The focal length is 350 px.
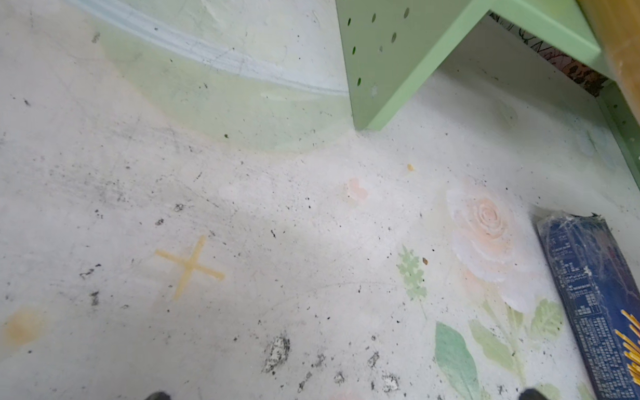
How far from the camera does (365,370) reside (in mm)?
192

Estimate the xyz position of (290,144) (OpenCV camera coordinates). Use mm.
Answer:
(-18, -34, 236)

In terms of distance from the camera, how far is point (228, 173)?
20.8 centimetres

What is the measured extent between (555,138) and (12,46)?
50.5 centimetres

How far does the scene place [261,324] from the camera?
0.18 m

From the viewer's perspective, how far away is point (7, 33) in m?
0.19

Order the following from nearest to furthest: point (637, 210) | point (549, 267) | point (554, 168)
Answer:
point (549, 267) → point (554, 168) → point (637, 210)

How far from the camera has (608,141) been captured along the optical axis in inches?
19.70

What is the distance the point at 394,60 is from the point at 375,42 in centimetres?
3.3

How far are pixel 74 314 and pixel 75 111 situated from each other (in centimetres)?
9.4

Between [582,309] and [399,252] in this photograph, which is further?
[582,309]

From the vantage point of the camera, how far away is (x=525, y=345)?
25.3 cm

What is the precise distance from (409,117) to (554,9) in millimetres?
128

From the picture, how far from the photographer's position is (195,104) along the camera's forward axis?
0.22 m

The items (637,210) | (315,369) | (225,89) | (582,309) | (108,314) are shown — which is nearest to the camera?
(108,314)

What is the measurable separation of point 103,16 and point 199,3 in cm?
6.2

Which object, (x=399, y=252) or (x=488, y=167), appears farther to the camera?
(x=488, y=167)

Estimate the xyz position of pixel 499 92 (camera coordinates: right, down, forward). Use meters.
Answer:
(0.213, -0.119, 0.401)

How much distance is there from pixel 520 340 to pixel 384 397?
0.435 feet

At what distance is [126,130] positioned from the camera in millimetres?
193

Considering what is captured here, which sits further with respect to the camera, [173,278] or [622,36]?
[622,36]

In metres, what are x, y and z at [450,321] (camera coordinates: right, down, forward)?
(0.090, 0.078, 0.231)

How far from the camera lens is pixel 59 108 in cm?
18.4
